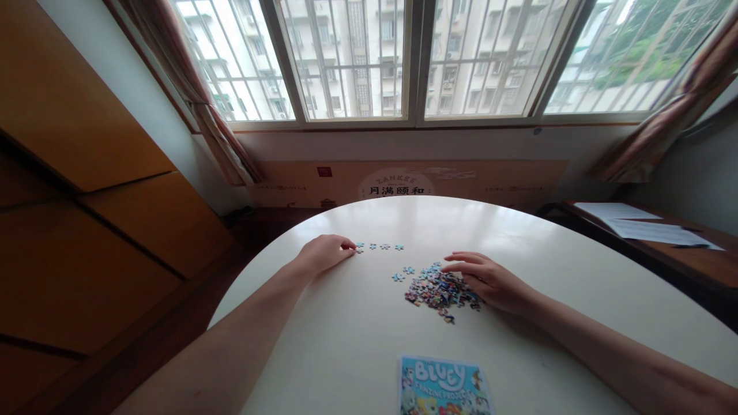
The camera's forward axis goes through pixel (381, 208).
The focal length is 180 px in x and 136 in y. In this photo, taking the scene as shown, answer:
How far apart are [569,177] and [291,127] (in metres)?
1.97

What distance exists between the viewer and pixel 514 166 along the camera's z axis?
1.32 meters

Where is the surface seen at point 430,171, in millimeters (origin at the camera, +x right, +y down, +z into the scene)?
(354, -354, 1336)

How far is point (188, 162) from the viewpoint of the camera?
4.122ft

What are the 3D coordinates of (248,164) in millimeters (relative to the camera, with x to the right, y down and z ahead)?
(-948, -417, 1307)

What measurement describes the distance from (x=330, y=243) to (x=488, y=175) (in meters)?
1.40

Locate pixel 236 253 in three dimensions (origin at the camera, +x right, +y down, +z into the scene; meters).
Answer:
(-1.098, 0.449, 1.385)

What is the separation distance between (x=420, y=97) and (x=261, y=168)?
1292 millimetres

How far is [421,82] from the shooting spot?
1.05 m

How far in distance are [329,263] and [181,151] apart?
1.65 meters

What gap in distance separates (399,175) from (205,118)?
4.081ft

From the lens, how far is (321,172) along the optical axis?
1410 mm

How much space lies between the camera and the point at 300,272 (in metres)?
0.29

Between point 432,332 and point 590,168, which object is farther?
point 590,168

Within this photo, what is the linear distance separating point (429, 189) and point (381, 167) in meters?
0.45

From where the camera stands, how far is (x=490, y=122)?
1.18 metres

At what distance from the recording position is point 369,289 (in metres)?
0.33

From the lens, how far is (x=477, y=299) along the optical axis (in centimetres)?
30.3

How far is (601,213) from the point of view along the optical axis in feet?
3.45
